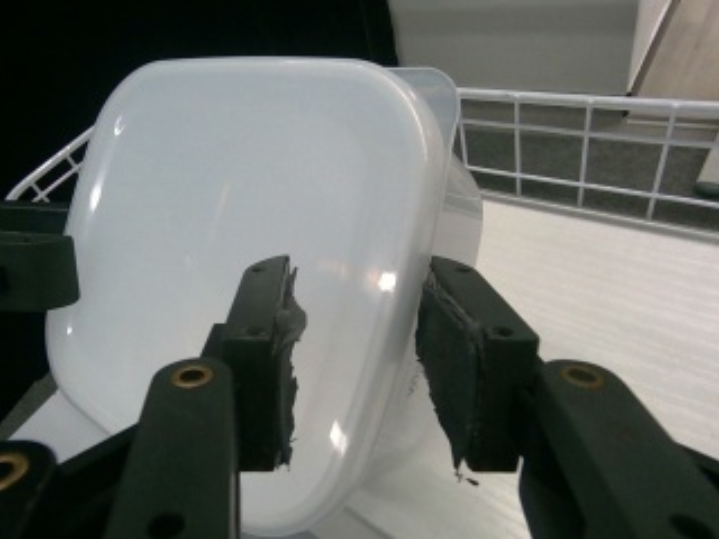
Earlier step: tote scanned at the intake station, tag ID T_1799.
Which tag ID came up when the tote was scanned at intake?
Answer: The tote's tag ID was T_1799.
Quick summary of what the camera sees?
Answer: A dark two-jaw gripper is at a translucent white plastic tub tilted on a pale surface, with a white wire rack behind it.
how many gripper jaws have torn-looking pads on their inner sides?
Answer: Two jaws
How far is the spot at pixel (192, 216) from me, looking through this camera? In cm, please. Number only.
Answer: 16.1
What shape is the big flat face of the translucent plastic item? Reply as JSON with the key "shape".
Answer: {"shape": "rounded rectangle"}
